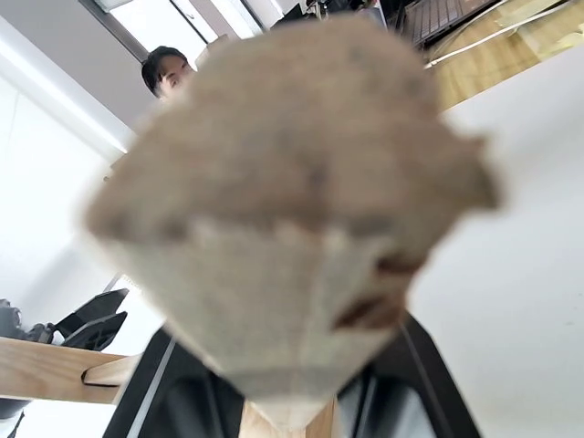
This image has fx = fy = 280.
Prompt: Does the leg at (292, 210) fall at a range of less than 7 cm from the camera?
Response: Yes

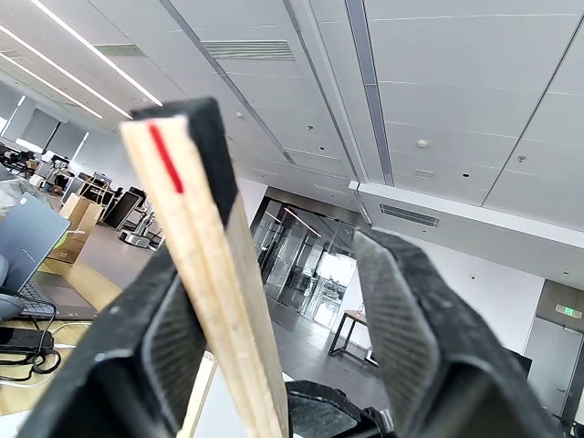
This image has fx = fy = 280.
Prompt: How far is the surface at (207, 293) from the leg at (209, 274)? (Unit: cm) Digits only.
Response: 0.5

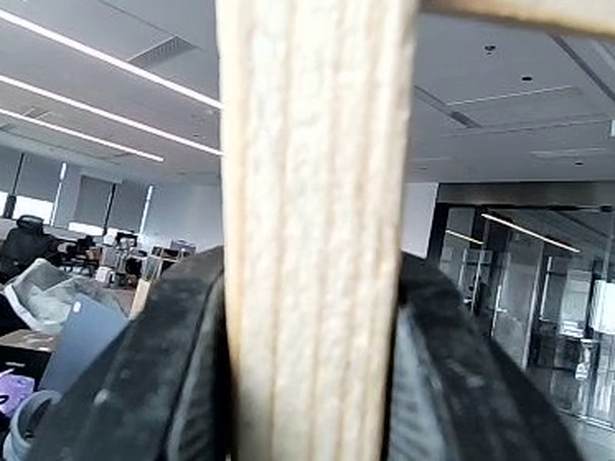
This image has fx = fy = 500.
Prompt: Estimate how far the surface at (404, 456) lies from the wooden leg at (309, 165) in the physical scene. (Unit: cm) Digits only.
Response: 3.9

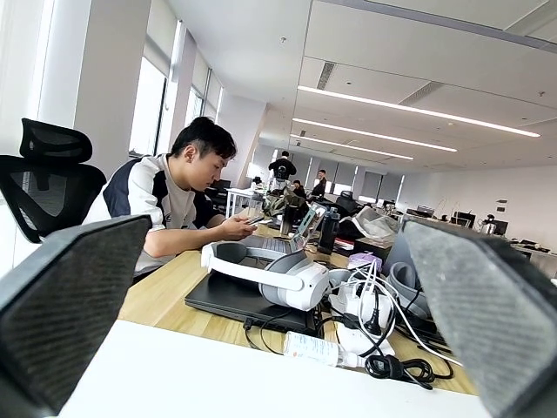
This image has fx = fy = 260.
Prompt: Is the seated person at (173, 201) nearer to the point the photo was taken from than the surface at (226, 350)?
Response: No

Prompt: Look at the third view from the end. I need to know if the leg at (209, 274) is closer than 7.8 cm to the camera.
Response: Yes

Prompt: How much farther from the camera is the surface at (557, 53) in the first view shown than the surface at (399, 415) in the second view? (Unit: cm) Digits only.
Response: 23.7

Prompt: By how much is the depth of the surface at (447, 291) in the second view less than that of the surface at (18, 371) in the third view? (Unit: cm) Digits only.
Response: 106.3

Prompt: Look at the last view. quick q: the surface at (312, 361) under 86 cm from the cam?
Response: Yes

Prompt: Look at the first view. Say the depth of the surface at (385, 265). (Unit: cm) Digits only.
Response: 4.7

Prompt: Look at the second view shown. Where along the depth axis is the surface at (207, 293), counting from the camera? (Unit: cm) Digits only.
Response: 6.2

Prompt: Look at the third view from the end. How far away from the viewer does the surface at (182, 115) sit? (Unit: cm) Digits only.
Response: 5.3

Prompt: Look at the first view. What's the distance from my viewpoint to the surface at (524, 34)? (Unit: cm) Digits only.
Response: 37.2

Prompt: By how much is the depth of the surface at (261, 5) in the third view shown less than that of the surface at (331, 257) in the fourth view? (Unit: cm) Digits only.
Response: 115.1

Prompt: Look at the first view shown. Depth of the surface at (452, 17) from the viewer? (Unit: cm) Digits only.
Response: 54.5

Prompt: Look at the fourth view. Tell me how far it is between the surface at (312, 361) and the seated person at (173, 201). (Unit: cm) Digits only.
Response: 71.8

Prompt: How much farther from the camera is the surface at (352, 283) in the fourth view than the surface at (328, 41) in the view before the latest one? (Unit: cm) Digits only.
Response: 55.6

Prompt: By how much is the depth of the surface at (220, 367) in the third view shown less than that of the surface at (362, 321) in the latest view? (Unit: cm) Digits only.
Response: 46.9

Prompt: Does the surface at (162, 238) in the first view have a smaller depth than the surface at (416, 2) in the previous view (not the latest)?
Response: Yes

